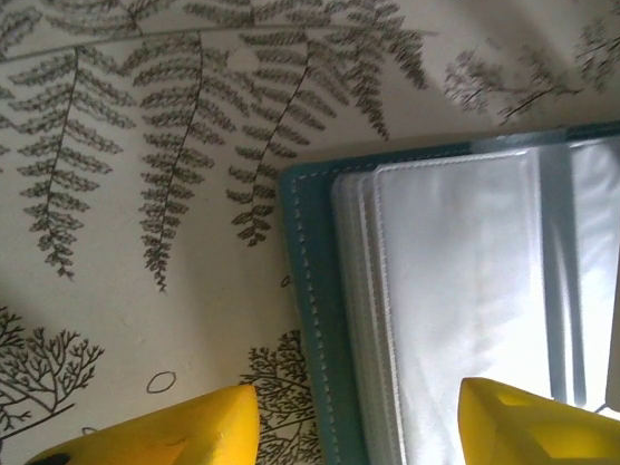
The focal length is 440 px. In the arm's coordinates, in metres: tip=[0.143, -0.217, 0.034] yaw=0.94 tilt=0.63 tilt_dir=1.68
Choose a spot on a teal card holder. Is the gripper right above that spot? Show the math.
Teal card holder: pixel (313, 310)
Spot straight below the gripper: (329, 381)
Gap right in the picture: about -0.004 m
Gap up in the picture: about 0.018 m
Picture right, in the arm's axes = (cos(yaw), sin(yaw)) = (cos(0.94), sin(0.94)) = (0.590, 0.808)
Picture up, in the arm's axes = (-sin(yaw), cos(yaw)) = (-0.808, 0.590)
Move = gap right * picture right + gap up * picture up = -0.004 * (0.590, 0.808) + 0.018 * (-0.808, 0.590) = (-0.017, 0.007) m
New position = tip + move = (0.143, -0.217) + (-0.017, 0.007) = (0.126, -0.210) m
Distance to move = sqrt((-0.017)^2 + 0.007^2) = 0.018 m
Lined up (within 0.02 m)? 0.018 < 0.02, so yes
